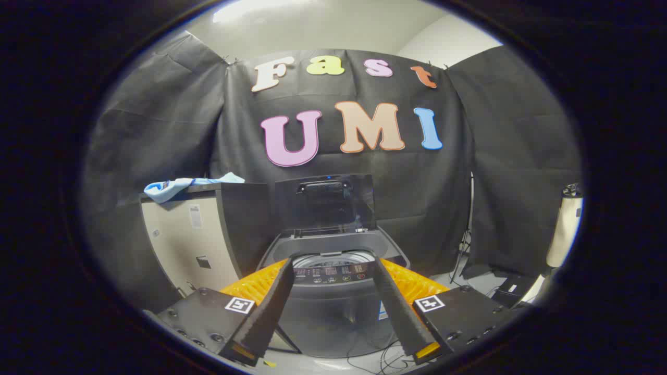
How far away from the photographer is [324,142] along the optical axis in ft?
2.674

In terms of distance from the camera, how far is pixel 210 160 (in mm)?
753

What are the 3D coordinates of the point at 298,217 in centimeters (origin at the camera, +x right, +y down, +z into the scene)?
(-14.8, 10.1, 63.2)

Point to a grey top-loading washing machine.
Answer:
[333,302]

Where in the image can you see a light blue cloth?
[180,185]

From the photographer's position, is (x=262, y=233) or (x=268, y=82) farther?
(x=268, y=82)

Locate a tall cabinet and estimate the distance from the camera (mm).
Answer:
(208, 234), 280 mm

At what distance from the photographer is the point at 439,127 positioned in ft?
2.834

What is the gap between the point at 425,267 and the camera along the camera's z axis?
0.924 meters

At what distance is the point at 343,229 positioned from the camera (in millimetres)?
635

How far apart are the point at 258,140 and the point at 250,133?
0.073 metres

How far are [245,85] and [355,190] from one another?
102.3cm

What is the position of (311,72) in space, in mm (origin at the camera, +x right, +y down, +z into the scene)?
(-156, -861, 779)

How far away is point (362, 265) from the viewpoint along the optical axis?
15.04 inches

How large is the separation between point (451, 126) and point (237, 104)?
4.439 ft

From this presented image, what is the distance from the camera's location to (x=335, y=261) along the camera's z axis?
1.810 feet

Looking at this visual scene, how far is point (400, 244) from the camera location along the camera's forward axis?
88.5cm

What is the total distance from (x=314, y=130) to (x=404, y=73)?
32.95 inches

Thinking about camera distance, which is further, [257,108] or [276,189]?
[257,108]

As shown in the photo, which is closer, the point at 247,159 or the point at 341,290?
the point at 341,290
